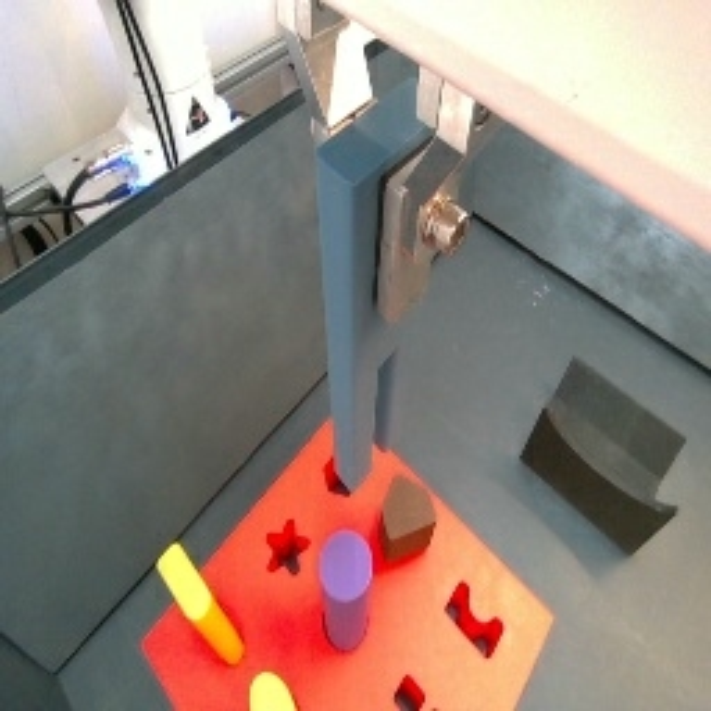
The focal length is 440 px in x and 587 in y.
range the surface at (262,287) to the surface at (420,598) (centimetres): 27.7
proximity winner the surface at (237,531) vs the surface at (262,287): surface at (237,531)
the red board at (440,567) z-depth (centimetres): 36.0
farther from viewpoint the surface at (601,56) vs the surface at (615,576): surface at (615,576)
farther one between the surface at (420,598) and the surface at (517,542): surface at (517,542)
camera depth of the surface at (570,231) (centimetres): 57.9
